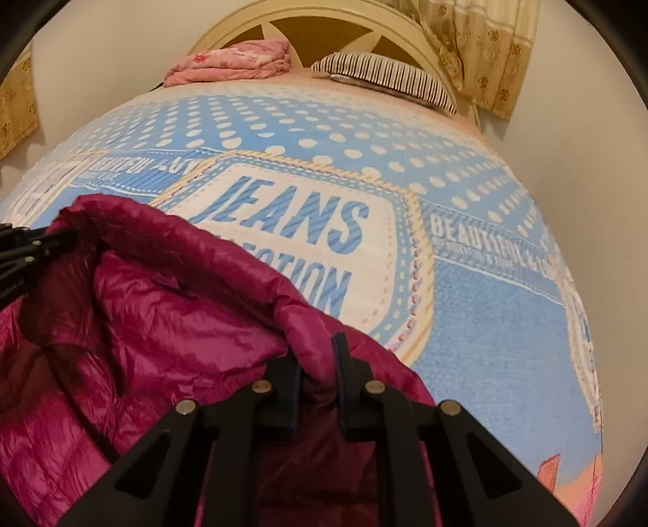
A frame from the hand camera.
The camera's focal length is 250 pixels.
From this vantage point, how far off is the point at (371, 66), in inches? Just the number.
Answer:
28.3
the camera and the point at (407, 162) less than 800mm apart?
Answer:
Yes
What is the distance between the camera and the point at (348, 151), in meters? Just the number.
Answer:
0.349
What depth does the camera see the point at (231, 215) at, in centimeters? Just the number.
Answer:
22.8
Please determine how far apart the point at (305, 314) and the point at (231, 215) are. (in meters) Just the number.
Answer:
0.171
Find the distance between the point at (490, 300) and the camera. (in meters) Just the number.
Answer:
0.209
